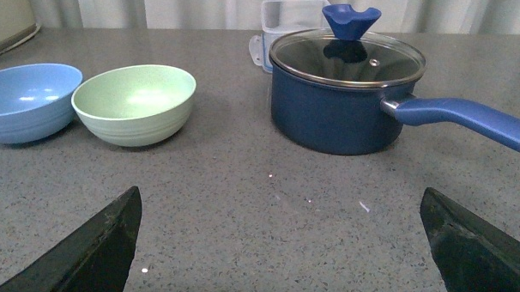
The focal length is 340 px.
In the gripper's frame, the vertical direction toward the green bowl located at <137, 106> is down.
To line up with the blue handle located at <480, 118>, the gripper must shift right.
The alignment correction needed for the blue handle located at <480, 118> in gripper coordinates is 6.5 inches to the right and 2.2 inches down.
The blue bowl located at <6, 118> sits 13.1 inches from the gripper's fingertips.
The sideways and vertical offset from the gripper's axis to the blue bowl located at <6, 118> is 9.5 inches to the left and 3.7 inches down.
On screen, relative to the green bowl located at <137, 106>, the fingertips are lower.
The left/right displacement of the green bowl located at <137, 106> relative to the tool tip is 5.7 inches to the left.
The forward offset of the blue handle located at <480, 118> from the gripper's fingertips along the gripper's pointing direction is 5.6 inches.
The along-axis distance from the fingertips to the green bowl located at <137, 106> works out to 11.9 inches.
